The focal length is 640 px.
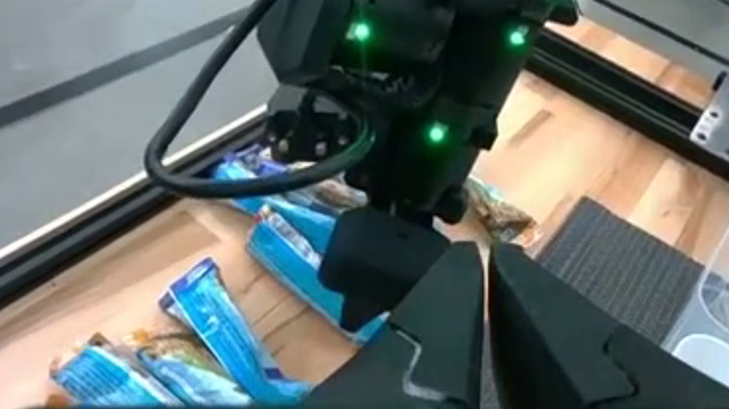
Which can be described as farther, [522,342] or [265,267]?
[265,267]

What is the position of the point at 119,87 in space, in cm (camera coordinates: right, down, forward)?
(-67.3, -32.6, 182.2)

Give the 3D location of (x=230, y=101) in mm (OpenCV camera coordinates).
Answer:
(-373, -292, 1830)

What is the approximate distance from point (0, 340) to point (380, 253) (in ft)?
0.812

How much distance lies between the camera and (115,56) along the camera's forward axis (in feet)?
6.279

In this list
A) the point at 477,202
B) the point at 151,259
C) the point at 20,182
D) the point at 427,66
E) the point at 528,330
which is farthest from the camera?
the point at 20,182

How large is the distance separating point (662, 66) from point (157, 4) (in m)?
1.807

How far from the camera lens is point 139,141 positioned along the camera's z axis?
1696 millimetres

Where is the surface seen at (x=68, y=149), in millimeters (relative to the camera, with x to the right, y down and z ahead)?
(-726, -140, 1644)

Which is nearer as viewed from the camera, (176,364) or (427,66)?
(427,66)

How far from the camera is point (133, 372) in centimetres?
37.3

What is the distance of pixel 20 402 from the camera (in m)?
0.372

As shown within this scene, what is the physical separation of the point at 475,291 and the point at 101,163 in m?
1.678

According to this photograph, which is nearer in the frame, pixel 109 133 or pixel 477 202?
pixel 477 202

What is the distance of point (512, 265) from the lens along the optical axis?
9.4cm

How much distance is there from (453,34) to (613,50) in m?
0.531

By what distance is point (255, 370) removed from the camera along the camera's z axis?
0.380 metres

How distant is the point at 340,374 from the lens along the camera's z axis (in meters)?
0.066

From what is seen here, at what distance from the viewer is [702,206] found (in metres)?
0.571

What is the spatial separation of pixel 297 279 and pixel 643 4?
275.5 centimetres

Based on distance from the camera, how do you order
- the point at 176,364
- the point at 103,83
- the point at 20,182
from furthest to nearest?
the point at 103,83 → the point at 20,182 → the point at 176,364

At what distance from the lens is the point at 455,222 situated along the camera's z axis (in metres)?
0.345
